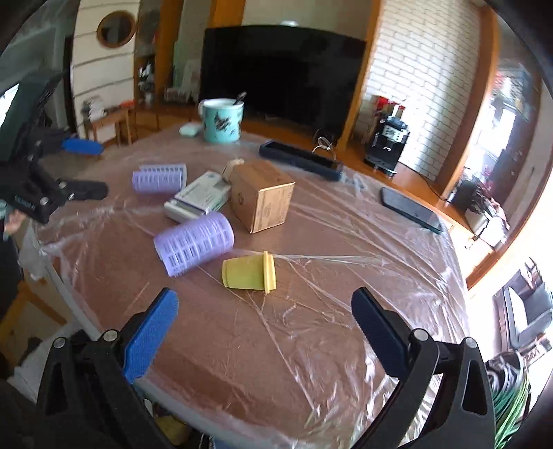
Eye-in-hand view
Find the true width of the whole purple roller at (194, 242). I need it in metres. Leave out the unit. 0.039
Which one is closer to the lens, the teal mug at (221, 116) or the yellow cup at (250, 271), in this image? yellow cup
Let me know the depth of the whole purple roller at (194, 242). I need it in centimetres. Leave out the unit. 17.6
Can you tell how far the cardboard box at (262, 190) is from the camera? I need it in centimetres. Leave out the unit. 19.9
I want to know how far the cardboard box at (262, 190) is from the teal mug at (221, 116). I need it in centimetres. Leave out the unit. 25.4
